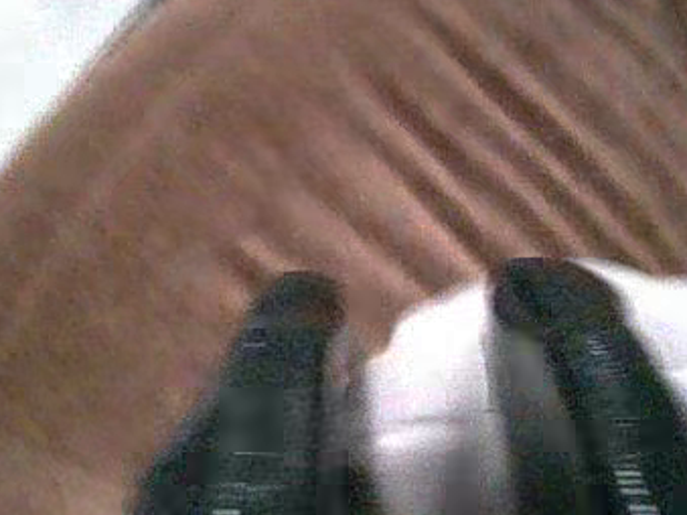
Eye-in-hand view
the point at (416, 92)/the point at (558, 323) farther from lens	point at (416, 92)
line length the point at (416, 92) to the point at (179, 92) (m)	0.13
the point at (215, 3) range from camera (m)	0.47
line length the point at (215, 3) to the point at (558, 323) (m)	0.43
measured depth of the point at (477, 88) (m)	0.46
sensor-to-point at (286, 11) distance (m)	0.46
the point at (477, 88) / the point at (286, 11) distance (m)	0.11
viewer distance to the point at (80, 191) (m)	0.42
